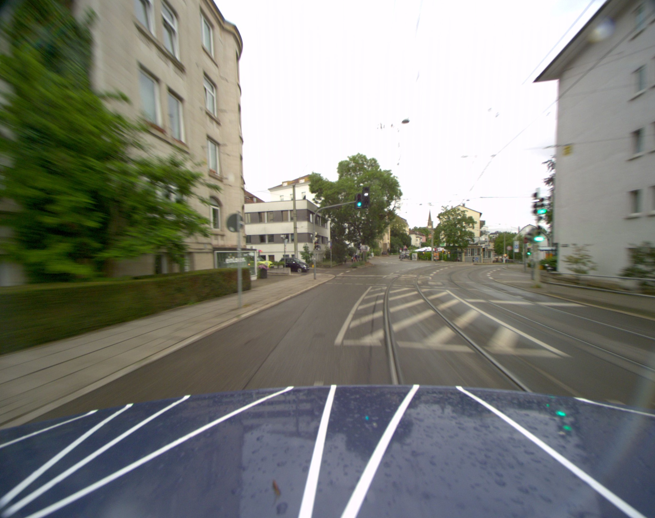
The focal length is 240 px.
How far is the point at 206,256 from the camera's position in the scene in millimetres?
12905

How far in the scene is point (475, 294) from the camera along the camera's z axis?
10.1m

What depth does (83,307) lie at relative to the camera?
5177 mm

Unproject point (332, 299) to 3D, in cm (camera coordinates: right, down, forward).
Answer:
(25, 168, 1015)

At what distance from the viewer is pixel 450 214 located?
60482 mm

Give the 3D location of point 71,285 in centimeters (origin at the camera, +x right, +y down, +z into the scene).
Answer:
(-684, 70, 676)

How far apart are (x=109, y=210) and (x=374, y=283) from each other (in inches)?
489

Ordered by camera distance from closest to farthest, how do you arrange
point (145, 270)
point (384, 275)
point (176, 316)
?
point (176, 316) < point (145, 270) < point (384, 275)

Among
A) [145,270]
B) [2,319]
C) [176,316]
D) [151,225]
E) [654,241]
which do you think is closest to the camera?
[2,319]

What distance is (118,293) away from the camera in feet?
19.3

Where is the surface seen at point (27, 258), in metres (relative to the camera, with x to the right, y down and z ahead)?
(-6.91, -0.01, 5.88)

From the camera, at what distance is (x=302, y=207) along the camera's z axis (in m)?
35.7

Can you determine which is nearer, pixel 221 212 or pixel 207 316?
pixel 207 316

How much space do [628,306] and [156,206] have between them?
14711 millimetres

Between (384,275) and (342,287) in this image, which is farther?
(384,275)

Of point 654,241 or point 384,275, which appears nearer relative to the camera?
point 654,241

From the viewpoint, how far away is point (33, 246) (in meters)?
7.29

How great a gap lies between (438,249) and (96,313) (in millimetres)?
57184

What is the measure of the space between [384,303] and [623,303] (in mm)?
7671

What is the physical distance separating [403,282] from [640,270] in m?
9.59

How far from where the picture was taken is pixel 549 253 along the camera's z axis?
34.5 m

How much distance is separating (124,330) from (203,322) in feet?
5.34

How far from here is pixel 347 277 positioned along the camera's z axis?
19734 mm
